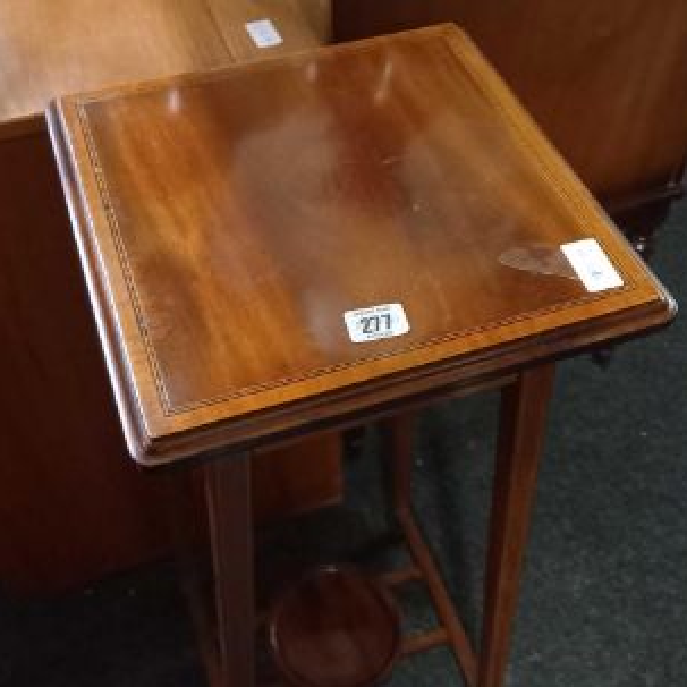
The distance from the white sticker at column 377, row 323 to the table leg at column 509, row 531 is 13.2 inches.
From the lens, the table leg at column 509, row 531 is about 49.6 inches away.
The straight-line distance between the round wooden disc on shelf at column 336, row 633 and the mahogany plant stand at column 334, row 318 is 24.4 inches.
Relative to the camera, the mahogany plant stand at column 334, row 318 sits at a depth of 39.5 inches.
